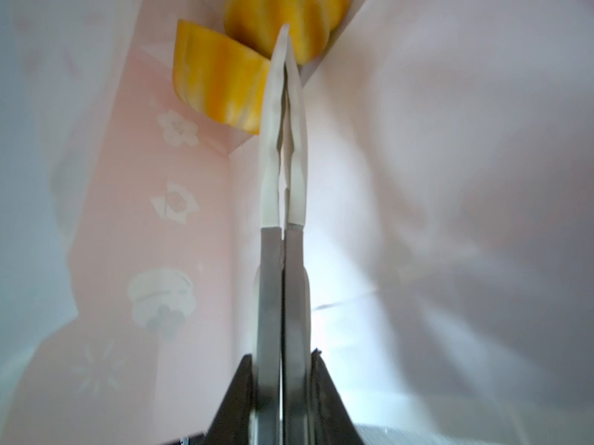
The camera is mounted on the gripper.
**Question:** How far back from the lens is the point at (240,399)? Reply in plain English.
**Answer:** The camera is 69 millimeters from the point at (240,399).

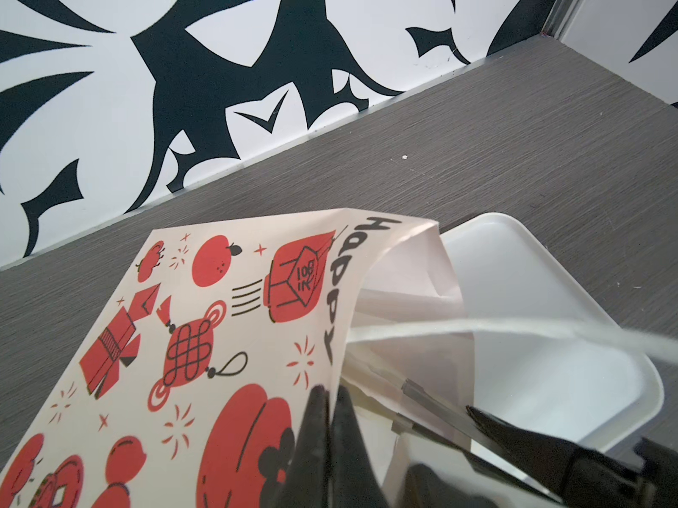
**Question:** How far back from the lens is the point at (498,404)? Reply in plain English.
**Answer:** The camera is 274 millimeters from the point at (498,404).

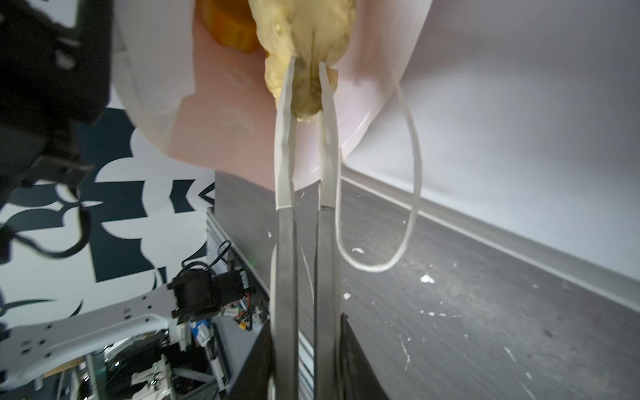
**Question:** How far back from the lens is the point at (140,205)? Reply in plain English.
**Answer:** The camera is 611 millimeters from the point at (140,205).

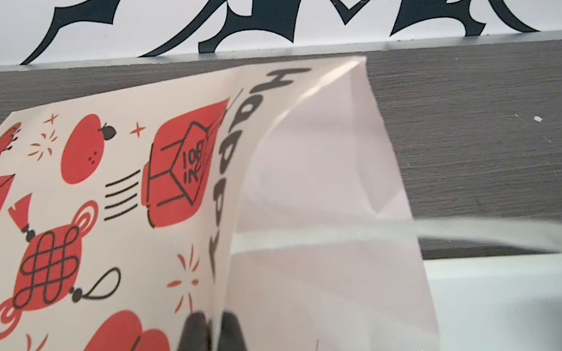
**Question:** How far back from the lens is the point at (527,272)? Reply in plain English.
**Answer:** The camera is 359 millimeters from the point at (527,272).

